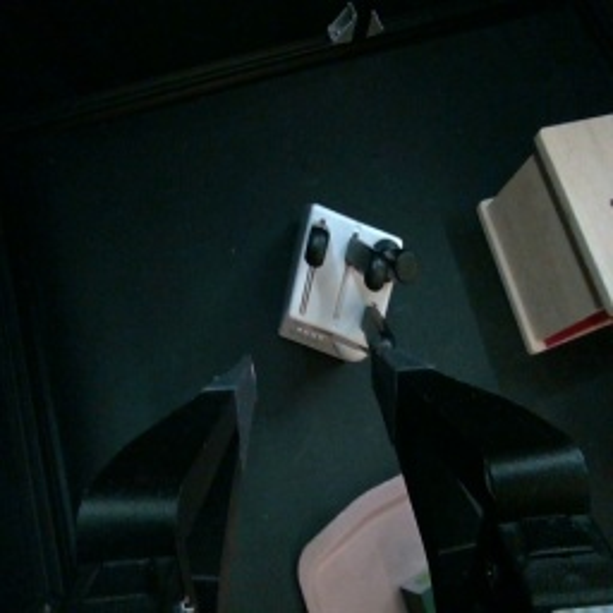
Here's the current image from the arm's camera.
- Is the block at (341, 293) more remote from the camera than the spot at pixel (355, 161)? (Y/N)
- N.
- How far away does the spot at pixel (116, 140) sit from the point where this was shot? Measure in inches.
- About 16.1 in.
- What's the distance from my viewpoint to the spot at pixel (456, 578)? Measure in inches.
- About 3.8 in.
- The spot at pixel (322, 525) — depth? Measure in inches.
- About 13.5 in.
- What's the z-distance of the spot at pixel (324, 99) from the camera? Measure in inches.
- About 18.5 in.
